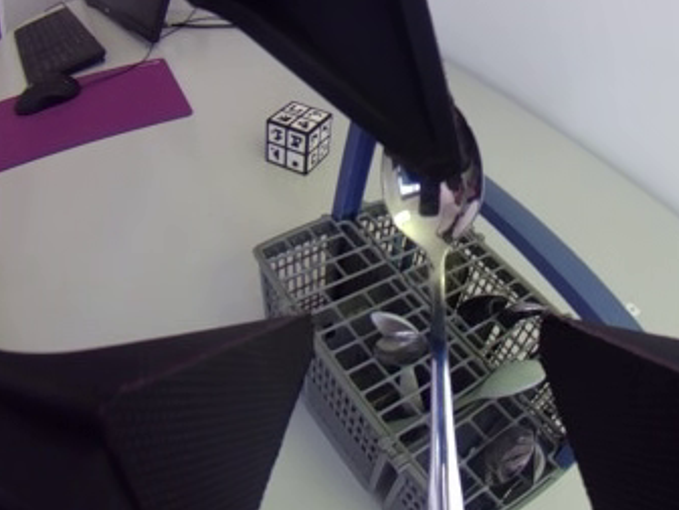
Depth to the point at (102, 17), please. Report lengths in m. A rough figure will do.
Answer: Depth: 0.95 meters.
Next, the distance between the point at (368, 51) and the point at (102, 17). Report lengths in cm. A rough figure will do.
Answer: About 119 centimeters apart.
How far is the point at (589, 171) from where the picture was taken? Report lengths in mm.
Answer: About 635 millimeters from the camera.
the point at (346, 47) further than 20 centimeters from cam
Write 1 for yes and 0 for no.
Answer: 0
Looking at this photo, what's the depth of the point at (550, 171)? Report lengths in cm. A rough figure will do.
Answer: The camera is 62 centimeters from the point at (550, 171).
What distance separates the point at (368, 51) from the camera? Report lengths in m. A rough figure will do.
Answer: It's roughly 0.10 meters from the lens.
